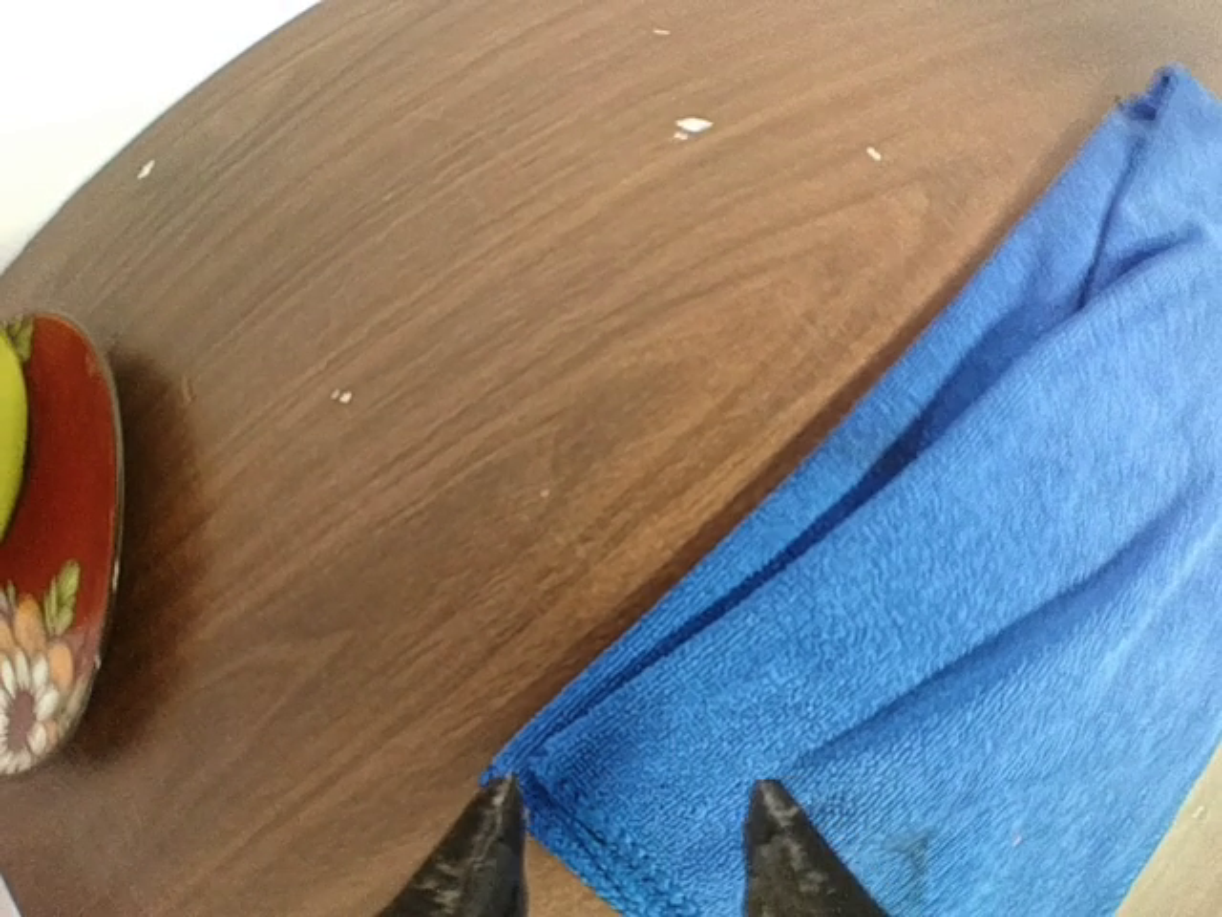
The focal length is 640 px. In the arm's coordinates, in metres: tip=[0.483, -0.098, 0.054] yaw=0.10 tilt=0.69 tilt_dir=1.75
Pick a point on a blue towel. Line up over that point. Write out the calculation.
Blue towel: pixel (957, 635)
Going straight down, the gripper lands at: (645, 770)
Offset right in the image ≈ 0.069 m
Offset up in the image ≈ 0.026 m
Image right, in the arm's axes = (cos(yaw), sin(yaw)) = (cos(0.10), sin(0.10)) = (0.995, 0.100)
Image up, in the arm's axes = (-sin(yaw), cos(yaw)) = (-0.100, 0.995)
Move = offset right * image right + offset up * image up = 0.069 * (0.995, 0.100) + 0.026 * (-0.100, 0.995) = (0.066, 0.033) m
New position = tip + move = (0.483, -0.098) + (0.066, 0.033) = (0.549, -0.065) m
Length of the move = sqrt(0.066^2 + 0.033^2) = 0.074 m
Already lined up (within 0.02 m)? 0.074 >= 0.02, so no
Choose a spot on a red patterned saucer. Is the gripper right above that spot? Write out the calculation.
Red patterned saucer: pixel (86, 495)
Going straight down, the gripper lands at: (645, 770)
Offset right in the image ≈ -0.166 m
Offset up in the image ≈ 0.059 m
Image right, in the arm's axes = (cos(yaw), sin(yaw)) = (cos(0.10), sin(0.10)) = (0.995, 0.100)
Image up, in the arm's axes = (-sin(yaw), cos(yaw)) = (-0.100, 0.995)
Move = offset right * image right + offset up * image up = -0.166 * (0.995, 0.100) + 0.059 * (-0.100, 0.995) = (-0.171, 0.042) m
New position = tip + move = (0.483, -0.098) + (-0.171, 0.042) = (0.312, -0.056) m
Length of the move = sqrt((-0.171)^2 + 0.042^2) = 0.176 m
Lined up (within 0.02 m)? 0.176 >= 0.02, so no
